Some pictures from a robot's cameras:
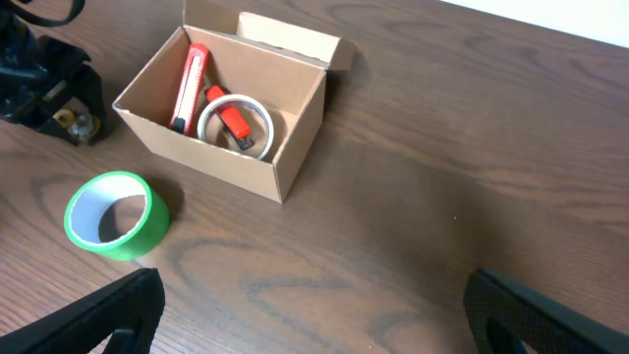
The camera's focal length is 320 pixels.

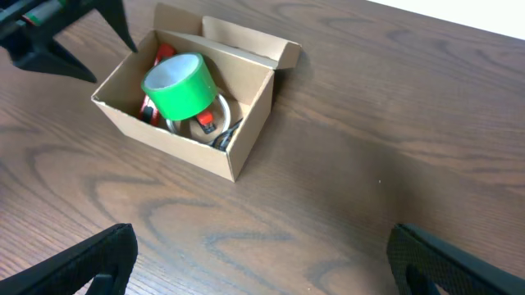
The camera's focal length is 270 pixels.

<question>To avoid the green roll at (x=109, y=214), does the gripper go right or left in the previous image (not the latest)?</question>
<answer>right</answer>
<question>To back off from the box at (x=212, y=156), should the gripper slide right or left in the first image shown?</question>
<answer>right</answer>
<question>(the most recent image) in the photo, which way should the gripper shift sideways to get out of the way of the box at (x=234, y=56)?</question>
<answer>right</answer>
